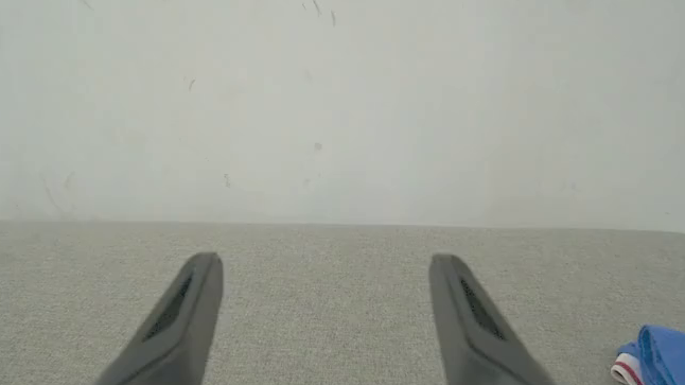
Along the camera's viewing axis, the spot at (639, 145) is 0.62 m out.
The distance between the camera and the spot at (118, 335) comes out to 0.35 m.
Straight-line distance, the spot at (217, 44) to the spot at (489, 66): 0.32 m.
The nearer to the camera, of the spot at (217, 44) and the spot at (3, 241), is the spot at (3, 241).
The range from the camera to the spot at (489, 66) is 0.60 m.
